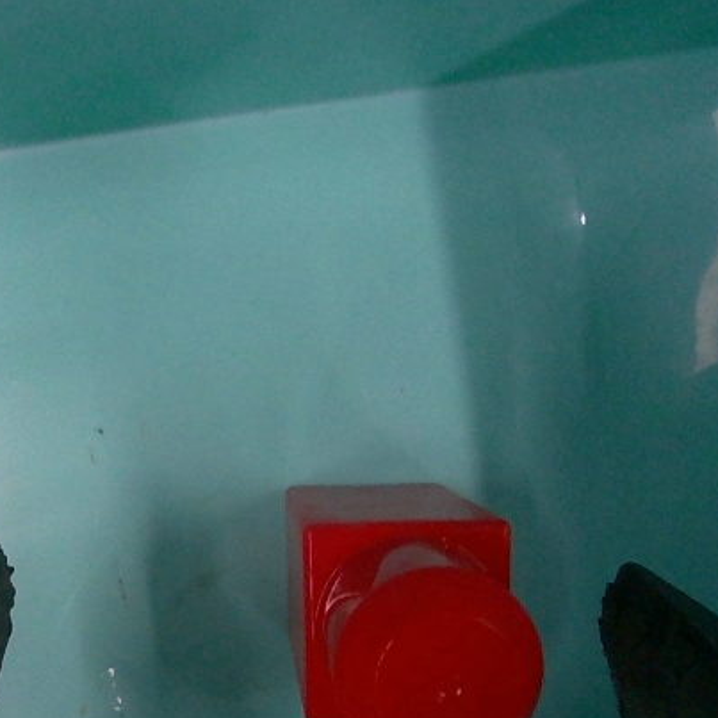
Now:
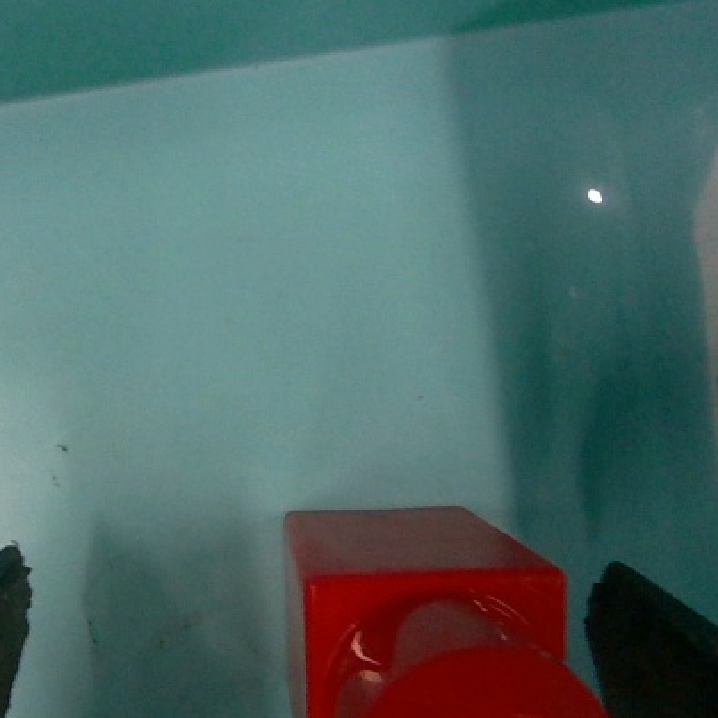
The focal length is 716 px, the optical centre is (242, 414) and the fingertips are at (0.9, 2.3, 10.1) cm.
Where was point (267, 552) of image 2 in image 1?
[273, 523]
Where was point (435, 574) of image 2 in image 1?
[406, 524]
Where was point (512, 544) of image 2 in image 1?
[471, 506]
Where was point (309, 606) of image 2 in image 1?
[305, 549]
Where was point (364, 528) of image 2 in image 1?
[352, 494]
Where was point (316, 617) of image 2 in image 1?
[311, 558]
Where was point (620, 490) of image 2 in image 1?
[573, 473]
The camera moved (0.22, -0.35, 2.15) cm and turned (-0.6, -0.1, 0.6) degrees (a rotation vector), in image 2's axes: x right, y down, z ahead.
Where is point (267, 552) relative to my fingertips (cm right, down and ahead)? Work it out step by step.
Same point in image 1: (273, 523)
Lens distortion: small
Corrected for the turn = (273, 523) rotated by (0.6, 0.1, -0.6) degrees = (275, 515)
Disparity in y = 515 − 552 = -37 px
Pixels from centre = 515 − 414 = 101 px
Depth = (focal length × move down − pixels from centre × move ahead) / disparity = (716 × (-0.35) − 101 × 2.15) / (-37) = (-250.6 − 217.15) / (-37) = -467.75 / (-37) = 12.6 cm
Right of the camera = (x − centre x) × depth / focal length = (267 − 242) × 12.6 / 716 = 0.4 cm
Down from the camera = (y − centre y) × depth / focal length = (552 − 414) × 12.6 / 716 = 2.4 cm
Offset = (right, down, depth) − fingertips = (0.4, 2.4, 12.6) − (0.9, 2.3, 10.1) = (-0.5, 0.1, 2.5) cm
Is that point where the fingertips would close? no
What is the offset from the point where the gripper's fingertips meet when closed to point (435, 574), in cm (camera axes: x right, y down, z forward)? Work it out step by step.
Same point in image 1: (406, 524)
Lens distortion: small
Corrected for the turn = (406, 524) rotated by (0.6, 0.1, -0.6) degrees = (408, 515)
Disparity in y = 515 − 574 = -59 px
Pixels from centre = 515 − 414 = 101 px
Depth = (focal length × move down − pixels from centre × move ahead) / disparity = (716 × (-0.35) − 101 × 2.15) / (-59) = (-250.6 − 217.15) / (-59) = -467.75 / (-59) = 7.9 cm
Right of the camera = (x − centre x) × depth / focal length = (435 − 242) × 7.9 / 716 = 2.1 cm
Down from the camera = (y − centre y) × depth / focal length = (574 − 414) × 7.9 / 716 = 1.8 cm
Offset = (right, down, depth) − fingertips = (2.1, 1.8, 7.9) − (0.9, 2.3, 10.1) = (1.2, -0.5, -2.2) cm
Is that point where the fingertips would close? maybe
